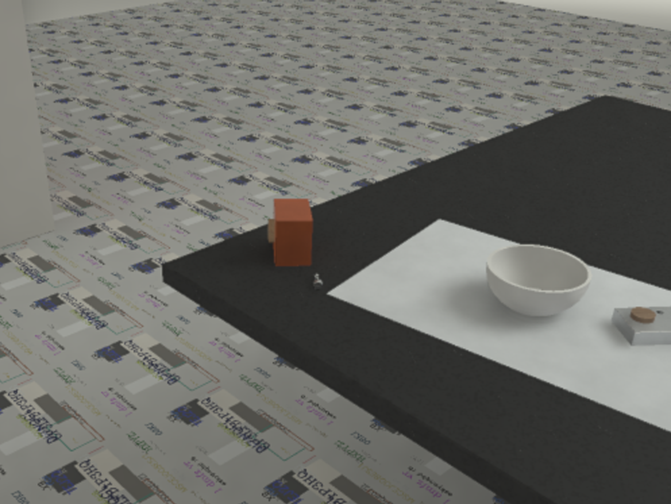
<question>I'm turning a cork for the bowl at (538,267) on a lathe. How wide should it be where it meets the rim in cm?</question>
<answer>11 centimetres</answer>
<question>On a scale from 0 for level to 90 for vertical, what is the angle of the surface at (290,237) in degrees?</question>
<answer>90 deg</answer>
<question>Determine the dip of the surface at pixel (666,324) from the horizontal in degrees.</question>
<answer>2 deg</answer>
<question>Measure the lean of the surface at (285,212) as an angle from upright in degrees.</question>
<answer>90 deg</answer>
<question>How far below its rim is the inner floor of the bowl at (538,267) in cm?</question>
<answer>4 centimetres</answer>
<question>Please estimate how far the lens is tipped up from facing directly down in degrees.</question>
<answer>63 deg</answer>
